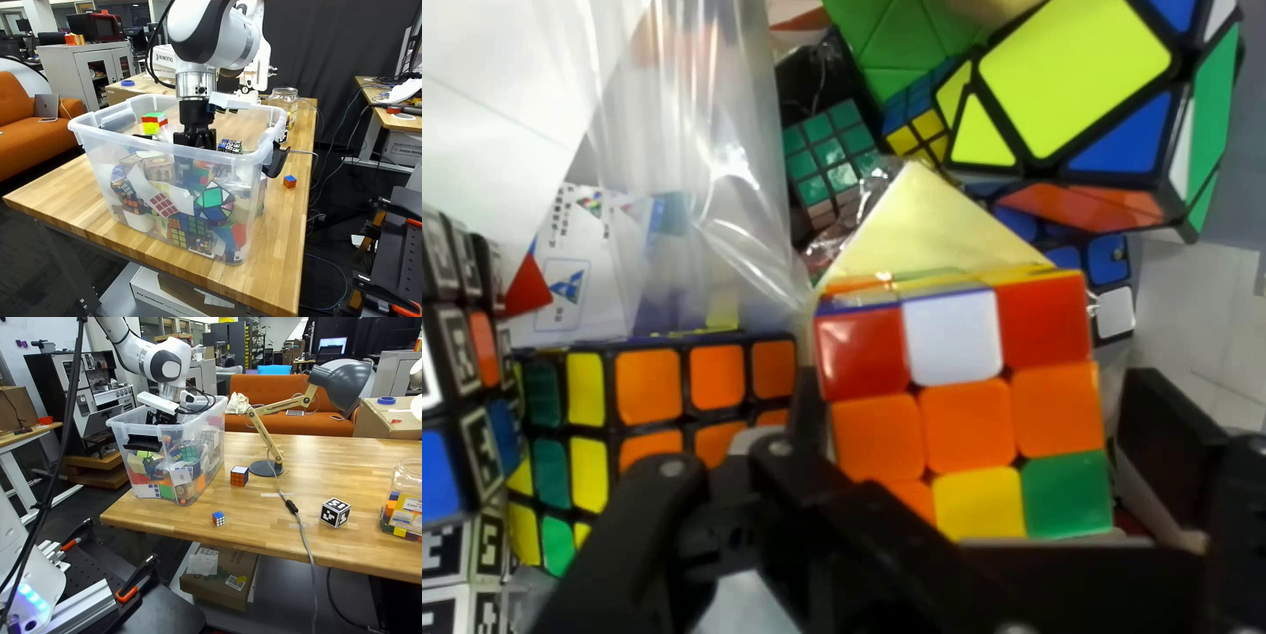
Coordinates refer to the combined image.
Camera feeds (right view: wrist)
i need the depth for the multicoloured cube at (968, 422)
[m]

0.126

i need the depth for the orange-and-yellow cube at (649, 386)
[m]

0.135

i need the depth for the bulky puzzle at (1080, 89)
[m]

0.152

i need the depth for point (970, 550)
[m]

0.096

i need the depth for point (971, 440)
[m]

0.127

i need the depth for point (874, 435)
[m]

0.127

